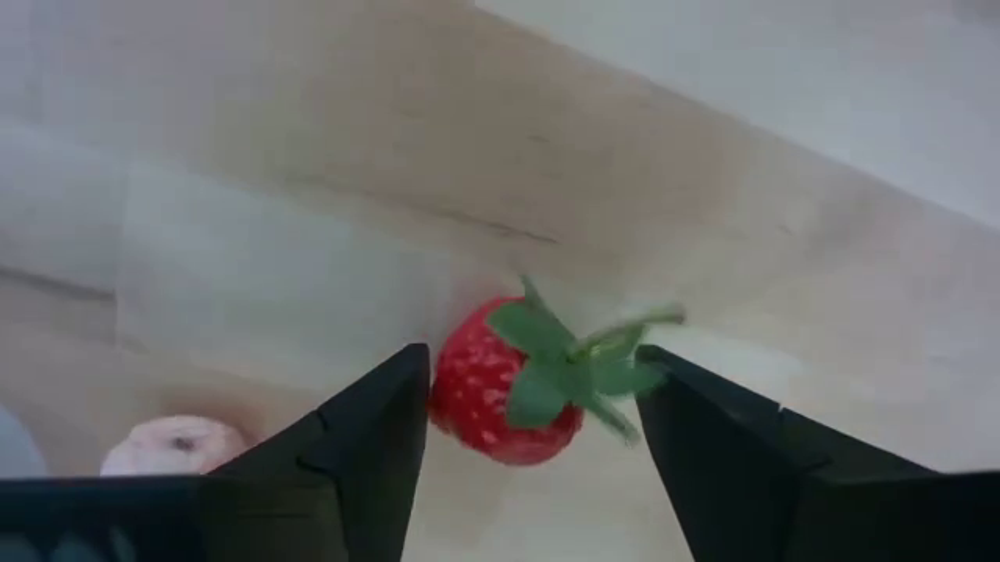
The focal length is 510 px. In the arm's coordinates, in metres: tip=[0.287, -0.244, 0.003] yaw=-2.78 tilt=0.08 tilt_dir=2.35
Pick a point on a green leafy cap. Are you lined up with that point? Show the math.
Green leafy cap: pixel (541, 387)
Spot straight below the gripper: (547, 367)
Gap right in the image ≈ -0.003 m
Gap up in the image ≈ 0.008 m (as if seen from straight overhead; perspective puts the point's pixel below the landing spot)
Image right, in the arm's axes = (cos(yaw), sin(yaw)) = (cos(-2.78), sin(-2.78)) = (-0.935, -0.354)
Image up, in the arm's axes = (-sin(yaw), cos(yaw)) = (0.354, -0.935)
Move = gap right · image right + gap up · image up = -0.003 · (-0.935, -0.354) + 0.008 · (0.354, -0.935) = (0.006, -0.006) m
Goal = tip + move = (0.287, -0.244) + (0.006, -0.006) = (0.293, -0.250) m
Distance to move = √(0.006² + (-0.006)²) = 0.008 m
Lined up (within 0.02 m)? 0.008 < 0.02, so yes
